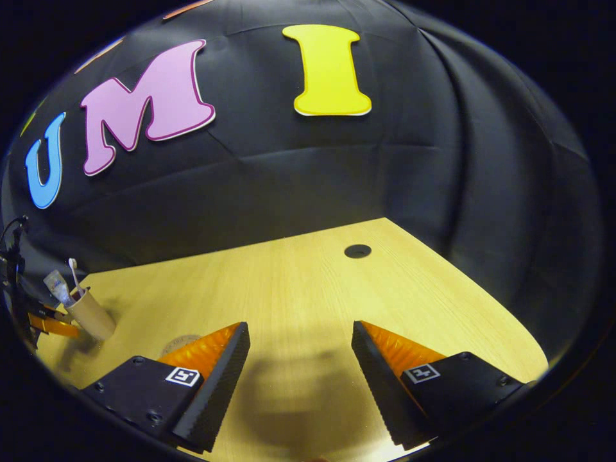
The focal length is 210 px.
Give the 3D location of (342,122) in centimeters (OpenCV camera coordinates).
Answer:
(7.5, -24.8, 36.3)

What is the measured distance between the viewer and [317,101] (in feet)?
1.08

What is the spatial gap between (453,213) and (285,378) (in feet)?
1.87

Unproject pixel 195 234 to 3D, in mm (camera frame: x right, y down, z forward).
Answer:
(-265, 8, 436)

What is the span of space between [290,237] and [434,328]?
373 millimetres

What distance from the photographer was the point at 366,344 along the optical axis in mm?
105

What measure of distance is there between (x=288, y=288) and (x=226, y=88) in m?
0.43

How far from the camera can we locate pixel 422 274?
28.1 cm

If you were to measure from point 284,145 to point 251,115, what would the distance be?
96 mm

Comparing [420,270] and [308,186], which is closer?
[420,270]

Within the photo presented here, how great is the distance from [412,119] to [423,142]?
7.0 cm

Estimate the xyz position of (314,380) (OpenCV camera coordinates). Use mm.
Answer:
(10, 167, 153)

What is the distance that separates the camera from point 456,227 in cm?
46.2

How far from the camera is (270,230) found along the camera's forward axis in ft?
1.53

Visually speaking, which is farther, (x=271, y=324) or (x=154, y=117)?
(x=154, y=117)

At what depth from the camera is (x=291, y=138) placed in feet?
1.19

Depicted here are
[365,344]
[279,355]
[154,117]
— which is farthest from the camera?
[154,117]

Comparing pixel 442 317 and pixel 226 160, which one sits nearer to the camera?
pixel 442 317

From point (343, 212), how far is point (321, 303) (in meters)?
0.27

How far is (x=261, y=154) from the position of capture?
36.7 centimetres

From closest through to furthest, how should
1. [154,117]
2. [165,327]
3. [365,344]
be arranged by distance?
[365,344] → [165,327] → [154,117]

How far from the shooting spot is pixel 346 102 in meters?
0.34

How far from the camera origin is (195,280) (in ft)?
1.17
